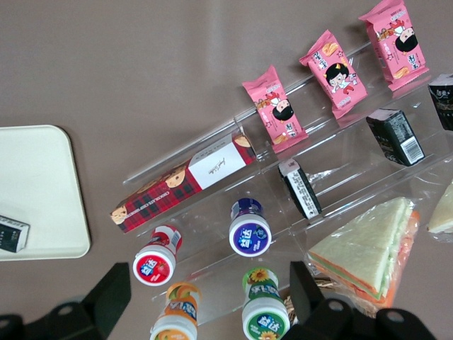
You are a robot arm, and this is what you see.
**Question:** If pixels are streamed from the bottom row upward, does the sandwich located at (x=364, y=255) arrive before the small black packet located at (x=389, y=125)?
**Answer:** Yes

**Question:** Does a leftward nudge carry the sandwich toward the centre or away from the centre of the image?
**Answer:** Toward the centre

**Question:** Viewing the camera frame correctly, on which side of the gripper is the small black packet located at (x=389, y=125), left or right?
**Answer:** Right

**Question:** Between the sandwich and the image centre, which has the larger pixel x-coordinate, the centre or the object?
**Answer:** The object

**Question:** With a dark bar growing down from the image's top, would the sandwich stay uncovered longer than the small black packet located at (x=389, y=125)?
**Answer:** Yes

